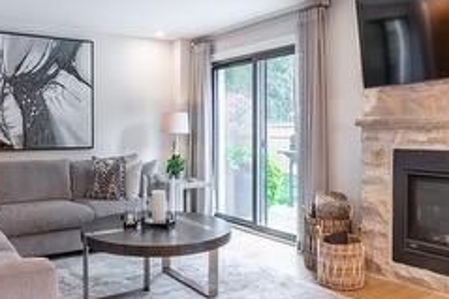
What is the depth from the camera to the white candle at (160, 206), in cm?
323.4
